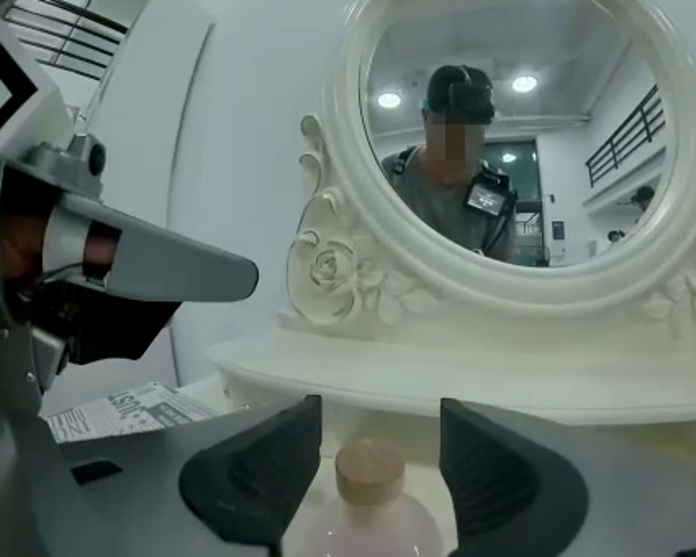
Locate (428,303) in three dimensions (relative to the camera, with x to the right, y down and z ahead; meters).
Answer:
(0.092, 0.030, 0.273)

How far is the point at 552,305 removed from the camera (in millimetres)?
194

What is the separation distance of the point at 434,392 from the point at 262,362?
171 millimetres

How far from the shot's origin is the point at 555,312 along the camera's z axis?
0.634 feet

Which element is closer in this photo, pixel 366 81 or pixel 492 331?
pixel 492 331

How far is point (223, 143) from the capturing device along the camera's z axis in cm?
51.7

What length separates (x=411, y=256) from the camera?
0.267 m

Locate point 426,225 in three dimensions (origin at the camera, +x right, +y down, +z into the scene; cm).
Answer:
(8.7, -6.0, 26.2)

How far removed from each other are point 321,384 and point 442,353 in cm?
14.5

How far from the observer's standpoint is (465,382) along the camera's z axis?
0.592ft

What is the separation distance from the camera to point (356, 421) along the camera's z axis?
0.200m

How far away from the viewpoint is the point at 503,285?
21.8 centimetres

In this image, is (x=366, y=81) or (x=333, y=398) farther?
(x=366, y=81)

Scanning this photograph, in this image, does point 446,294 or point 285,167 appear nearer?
point 446,294

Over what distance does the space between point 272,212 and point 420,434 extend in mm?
405

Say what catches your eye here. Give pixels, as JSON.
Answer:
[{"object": "oval mirror", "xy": [506, 135]}, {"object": "small container", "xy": [366, 554]}]

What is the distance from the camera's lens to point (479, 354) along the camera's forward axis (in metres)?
0.240

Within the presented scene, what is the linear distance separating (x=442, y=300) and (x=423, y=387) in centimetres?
11.5
